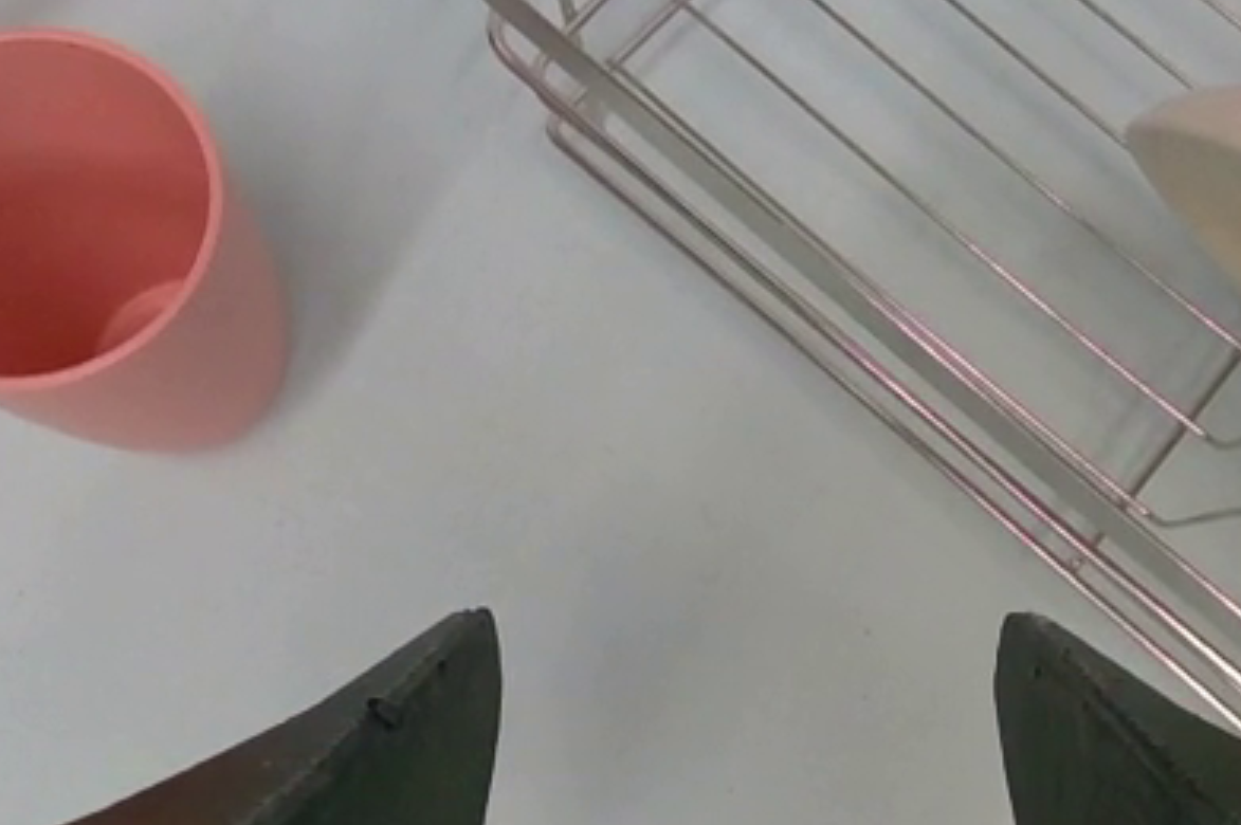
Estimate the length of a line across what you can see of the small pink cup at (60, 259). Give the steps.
Actual size ~ 7.8 cm
Opposite edges: (0, 404), (145, 59)
Size in the image = sqrt((145 - 0)**2 + (404 - 59)**2) = 374 px
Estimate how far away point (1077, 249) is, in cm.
38.2
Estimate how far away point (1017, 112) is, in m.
0.390
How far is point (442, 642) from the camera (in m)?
0.133
